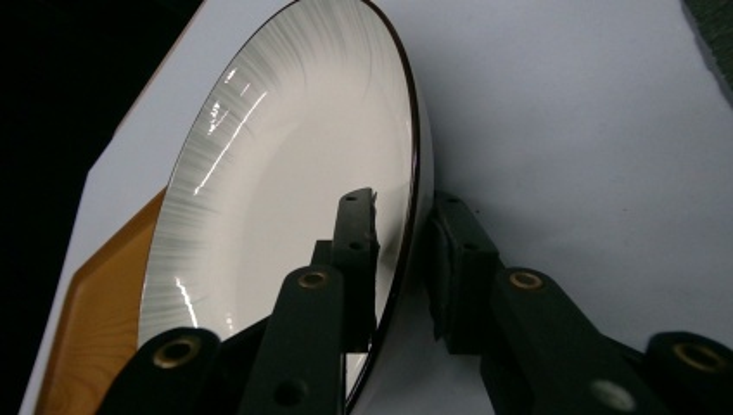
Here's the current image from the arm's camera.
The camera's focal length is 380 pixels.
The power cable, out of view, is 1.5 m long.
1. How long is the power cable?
1.5 m
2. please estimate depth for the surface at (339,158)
It's about 6.6in away.
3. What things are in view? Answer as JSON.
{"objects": ["plate", "wooden tray", "robot gripper", "white table"]}
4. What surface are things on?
They are on a plain white tabletop.
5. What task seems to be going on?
The gripper seems to be grasping a plate by its rim.
